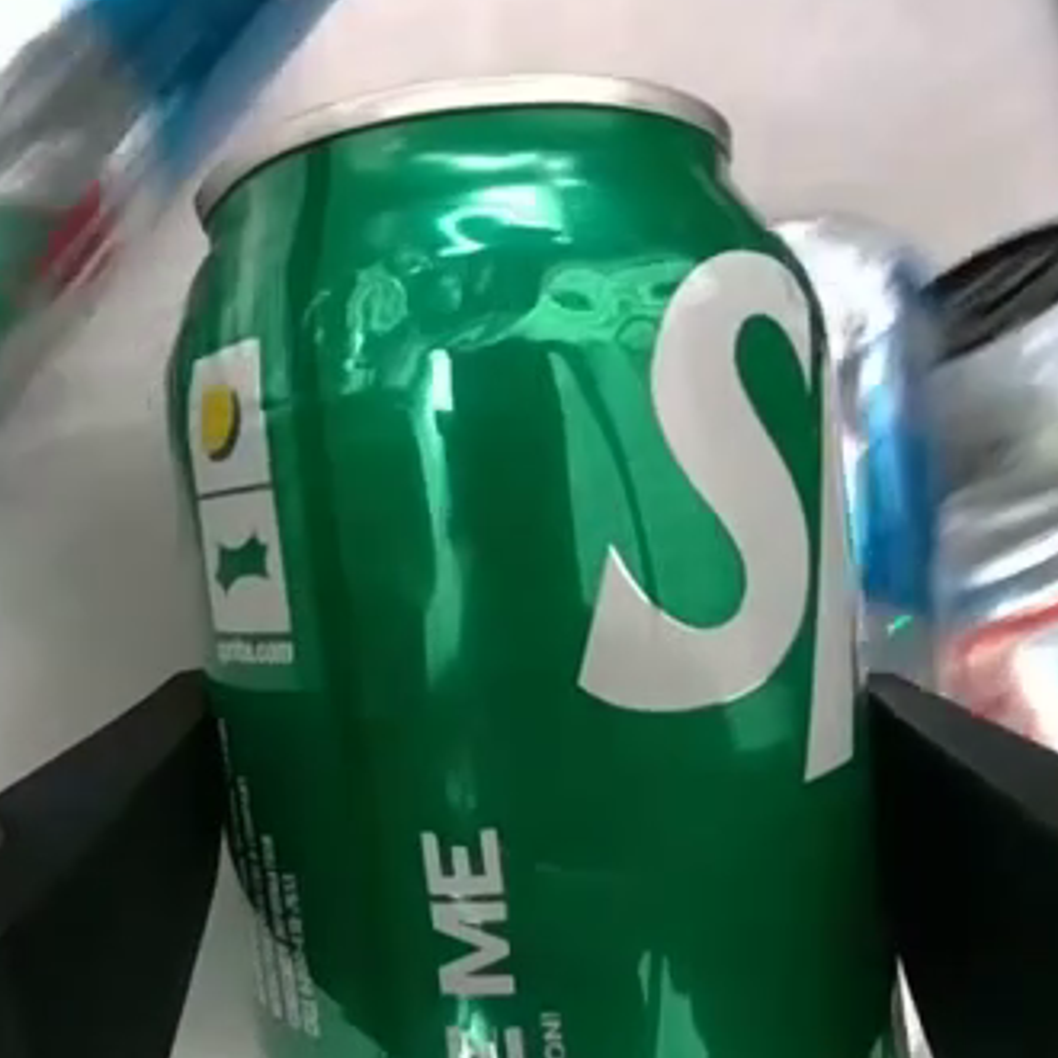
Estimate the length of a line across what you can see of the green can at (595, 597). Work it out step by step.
Physical size ~ 5.1 cm
Edges: (210, 627), (853, 577)
Apparent size = sqrt((853 - 210)**2 + (627 - 577)**2) = 645 px
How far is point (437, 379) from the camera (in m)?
0.071
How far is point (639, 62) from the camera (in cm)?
22.4
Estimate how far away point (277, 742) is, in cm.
7.9
